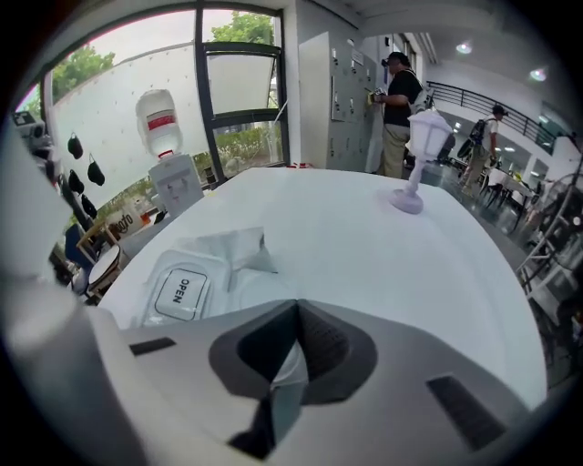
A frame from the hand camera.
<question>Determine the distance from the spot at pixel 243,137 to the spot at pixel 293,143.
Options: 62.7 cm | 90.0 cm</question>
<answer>62.7 cm</answer>
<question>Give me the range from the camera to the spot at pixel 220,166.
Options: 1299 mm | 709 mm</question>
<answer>1299 mm</answer>
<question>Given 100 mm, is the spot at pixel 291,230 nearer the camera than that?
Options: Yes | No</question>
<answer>No</answer>
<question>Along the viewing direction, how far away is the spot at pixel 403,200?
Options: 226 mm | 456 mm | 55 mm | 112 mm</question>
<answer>226 mm</answer>
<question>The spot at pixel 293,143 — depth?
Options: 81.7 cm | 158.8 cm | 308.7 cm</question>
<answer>158.8 cm</answer>
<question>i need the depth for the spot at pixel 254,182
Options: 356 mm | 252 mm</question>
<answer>356 mm</answer>
